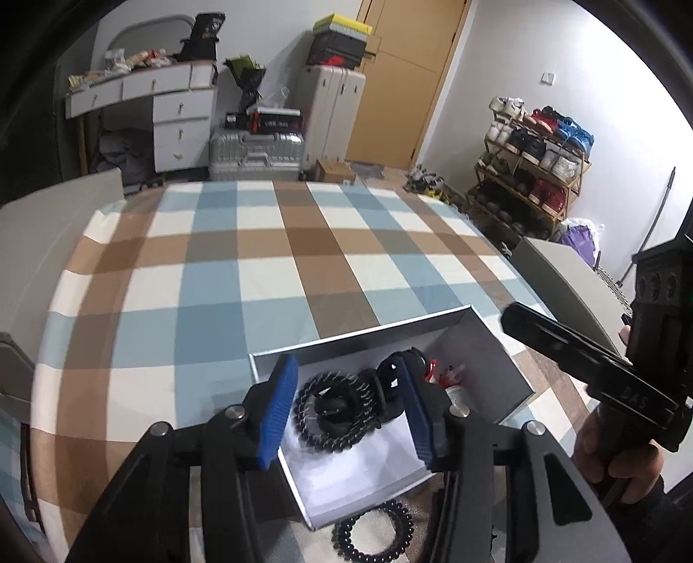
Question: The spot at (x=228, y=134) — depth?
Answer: Around 1001 millimetres.

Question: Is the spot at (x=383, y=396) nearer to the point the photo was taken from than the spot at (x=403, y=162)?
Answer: Yes

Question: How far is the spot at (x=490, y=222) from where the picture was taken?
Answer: I'd estimate 1456 millimetres.

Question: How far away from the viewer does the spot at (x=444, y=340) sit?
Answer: Depth: 233 millimetres.

